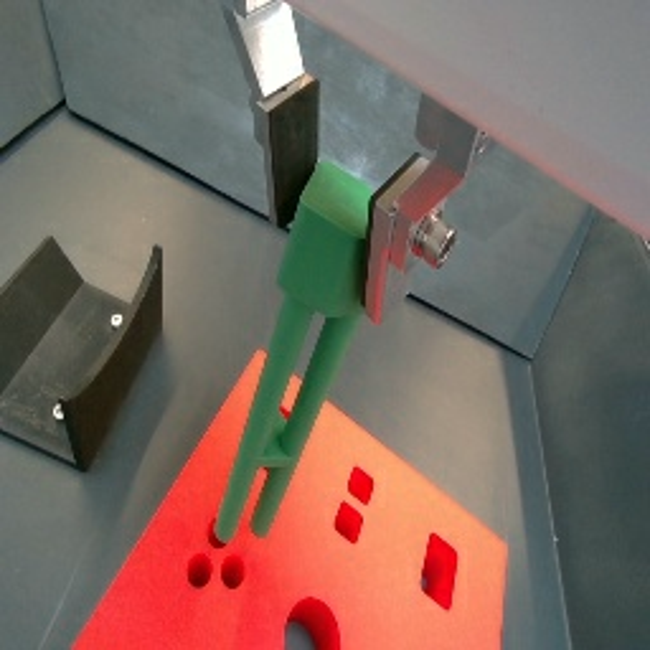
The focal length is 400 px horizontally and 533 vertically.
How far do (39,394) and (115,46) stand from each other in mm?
344

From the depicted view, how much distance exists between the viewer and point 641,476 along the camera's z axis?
342 mm

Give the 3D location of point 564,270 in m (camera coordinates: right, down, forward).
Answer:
(0.315, -0.052, 0.500)

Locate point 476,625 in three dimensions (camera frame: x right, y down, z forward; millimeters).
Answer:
(108, 155, 269)

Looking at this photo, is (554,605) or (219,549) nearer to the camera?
(219,549)

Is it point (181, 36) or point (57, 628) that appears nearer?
point (57, 628)

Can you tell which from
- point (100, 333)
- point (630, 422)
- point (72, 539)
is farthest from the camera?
point (630, 422)

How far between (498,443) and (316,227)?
37.4cm

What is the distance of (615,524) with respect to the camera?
13.52 inches

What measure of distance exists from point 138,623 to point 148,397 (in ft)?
0.489

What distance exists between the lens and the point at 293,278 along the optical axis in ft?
0.447

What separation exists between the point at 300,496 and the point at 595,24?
10.20 inches

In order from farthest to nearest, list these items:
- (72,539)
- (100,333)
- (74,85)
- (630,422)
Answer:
(74,85)
(630,422)
(100,333)
(72,539)

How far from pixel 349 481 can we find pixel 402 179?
0.235 m

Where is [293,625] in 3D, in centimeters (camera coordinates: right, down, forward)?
(-1.7, 15.6, 27.2)

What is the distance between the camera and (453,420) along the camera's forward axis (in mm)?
419

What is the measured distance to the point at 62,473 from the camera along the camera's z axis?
0.942 feet

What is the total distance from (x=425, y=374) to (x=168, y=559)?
0.299 m

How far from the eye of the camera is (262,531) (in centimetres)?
22.1

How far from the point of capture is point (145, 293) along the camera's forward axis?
311mm

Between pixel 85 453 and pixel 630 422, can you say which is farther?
pixel 630 422

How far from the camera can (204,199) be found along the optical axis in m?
0.477

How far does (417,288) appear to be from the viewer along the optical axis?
0.493 metres
